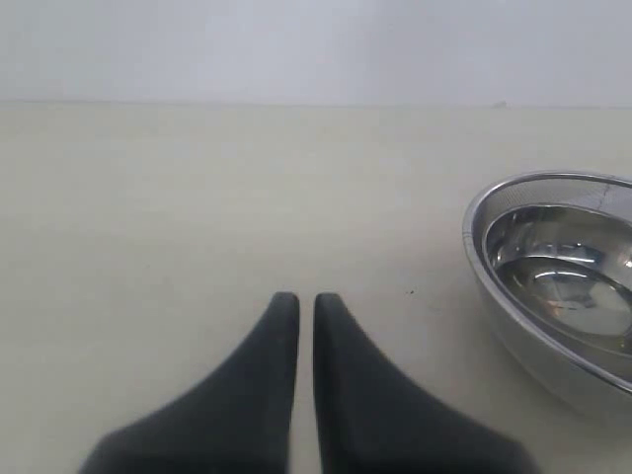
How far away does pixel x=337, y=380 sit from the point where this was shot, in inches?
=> about 3.0 inches
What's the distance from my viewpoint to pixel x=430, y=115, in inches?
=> about 26.8 inches
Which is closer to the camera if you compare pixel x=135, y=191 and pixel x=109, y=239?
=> pixel x=109, y=239
